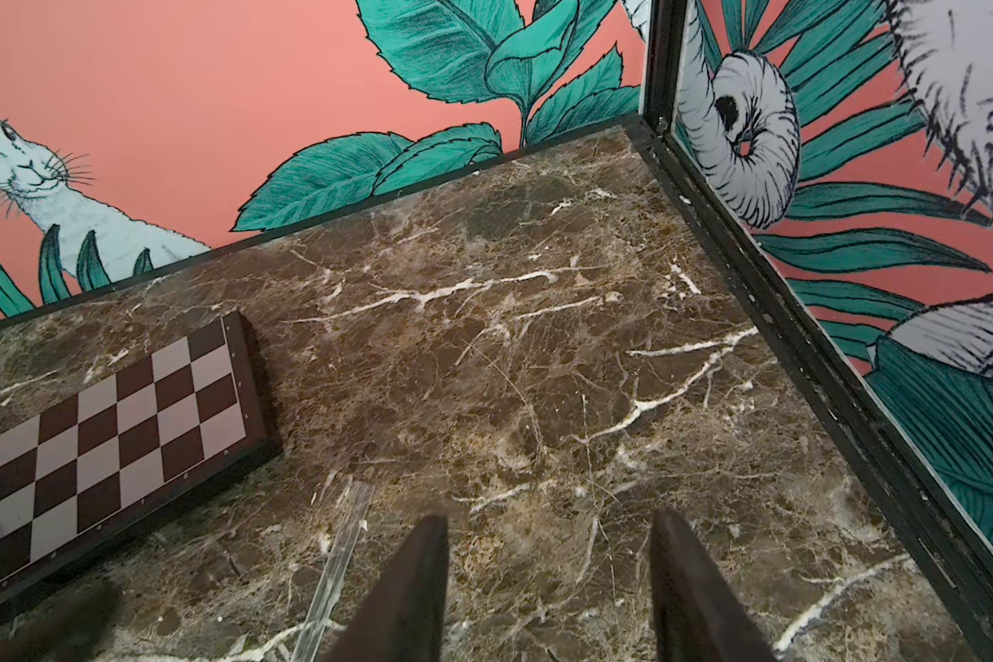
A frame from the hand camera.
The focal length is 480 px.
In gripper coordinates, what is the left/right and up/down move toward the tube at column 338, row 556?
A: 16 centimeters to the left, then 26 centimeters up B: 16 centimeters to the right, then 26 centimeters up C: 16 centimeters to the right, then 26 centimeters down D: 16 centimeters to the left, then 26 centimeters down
D: 16 centimeters to the left, then 26 centimeters down
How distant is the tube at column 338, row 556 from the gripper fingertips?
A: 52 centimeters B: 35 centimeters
B: 35 centimeters
